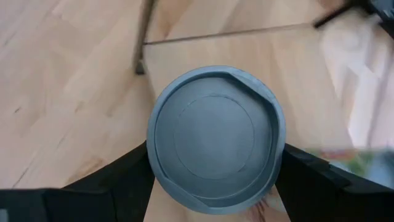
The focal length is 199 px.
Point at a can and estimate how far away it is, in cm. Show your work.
Location: (215, 139)
Edges: (146, 140), (285, 140)
Apparent size = 285 − 146 = 139 px
Physical size ≈ 6.4 cm
Distance = focal length × physical size ÷ apparent size = 199 × 6.4 ÷ 139 = 9.2 cm
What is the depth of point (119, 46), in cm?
18.8
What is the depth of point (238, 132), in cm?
9.8
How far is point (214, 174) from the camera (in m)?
0.10
